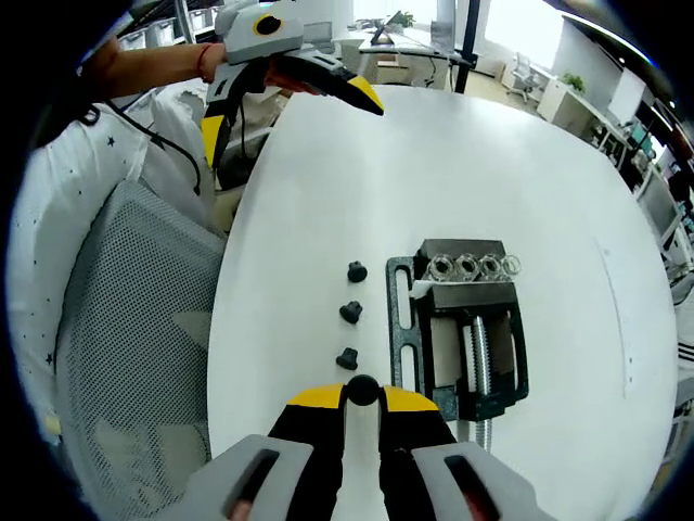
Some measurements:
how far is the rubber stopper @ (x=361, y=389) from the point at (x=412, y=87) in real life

63.0 cm.

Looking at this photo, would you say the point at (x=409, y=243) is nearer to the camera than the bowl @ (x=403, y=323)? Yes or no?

I can't answer that: there isn't a bowl in the photo.

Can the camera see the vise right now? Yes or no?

Yes.

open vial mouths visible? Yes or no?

Yes.

